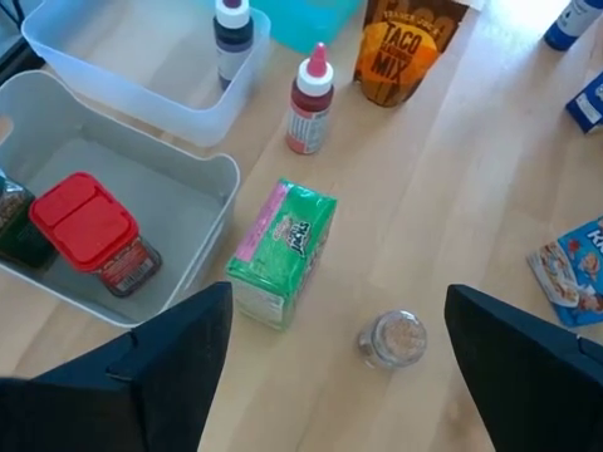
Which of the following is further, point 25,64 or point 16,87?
point 25,64

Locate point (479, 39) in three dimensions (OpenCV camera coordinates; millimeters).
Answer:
(210, -220, 479)

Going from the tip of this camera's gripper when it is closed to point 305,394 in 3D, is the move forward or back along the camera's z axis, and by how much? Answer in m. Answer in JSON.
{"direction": "forward", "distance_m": 0.209}

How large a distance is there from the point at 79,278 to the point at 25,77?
15.8cm

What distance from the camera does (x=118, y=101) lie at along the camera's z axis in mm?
379

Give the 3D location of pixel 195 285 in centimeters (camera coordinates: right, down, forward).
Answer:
(-8.4, 4.7, 32.0)

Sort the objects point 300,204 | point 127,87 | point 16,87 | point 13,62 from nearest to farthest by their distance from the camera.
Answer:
point 300,204
point 16,87
point 127,87
point 13,62

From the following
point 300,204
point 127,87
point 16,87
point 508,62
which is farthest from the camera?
point 508,62

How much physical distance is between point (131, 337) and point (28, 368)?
30.5 cm

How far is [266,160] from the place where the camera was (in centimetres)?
39.2

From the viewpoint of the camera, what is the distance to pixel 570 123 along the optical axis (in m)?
0.446

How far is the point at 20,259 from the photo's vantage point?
291 mm

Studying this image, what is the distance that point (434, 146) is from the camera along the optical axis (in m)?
0.417

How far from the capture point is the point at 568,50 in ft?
1.598

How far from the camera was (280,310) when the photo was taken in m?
0.245

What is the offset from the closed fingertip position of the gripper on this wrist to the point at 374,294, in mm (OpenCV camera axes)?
(54, 39, 245)

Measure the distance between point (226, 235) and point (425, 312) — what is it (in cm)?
18.5

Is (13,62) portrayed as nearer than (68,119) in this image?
No

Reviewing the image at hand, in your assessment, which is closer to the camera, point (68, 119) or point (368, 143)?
point (68, 119)

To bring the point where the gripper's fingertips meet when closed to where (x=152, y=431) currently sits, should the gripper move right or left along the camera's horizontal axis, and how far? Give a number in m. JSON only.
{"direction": "left", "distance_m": 0.034}

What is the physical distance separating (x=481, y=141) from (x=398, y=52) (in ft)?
0.437

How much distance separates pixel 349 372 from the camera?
1.077ft

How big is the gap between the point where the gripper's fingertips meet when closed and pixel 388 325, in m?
0.195

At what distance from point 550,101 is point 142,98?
0.432 meters

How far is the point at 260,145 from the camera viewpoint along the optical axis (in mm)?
398

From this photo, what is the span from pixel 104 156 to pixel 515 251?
15.45 inches

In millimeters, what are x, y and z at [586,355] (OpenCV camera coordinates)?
(47, 21, 66)
